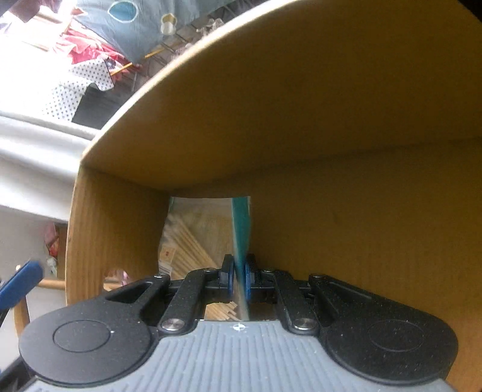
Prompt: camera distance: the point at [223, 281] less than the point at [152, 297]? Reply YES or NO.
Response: NO.

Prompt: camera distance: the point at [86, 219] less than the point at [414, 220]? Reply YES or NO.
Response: NO.

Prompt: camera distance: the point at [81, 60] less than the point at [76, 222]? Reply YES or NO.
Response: NO.

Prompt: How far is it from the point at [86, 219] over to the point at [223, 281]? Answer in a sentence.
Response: The vector from the point at [86, 219] to the point at [223, 281] has a length of 4.6 inches.

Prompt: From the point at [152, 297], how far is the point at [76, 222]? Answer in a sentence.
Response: The vector from the point at [152, 297] to the point at [76, 222] has a length of 4.2 inches.

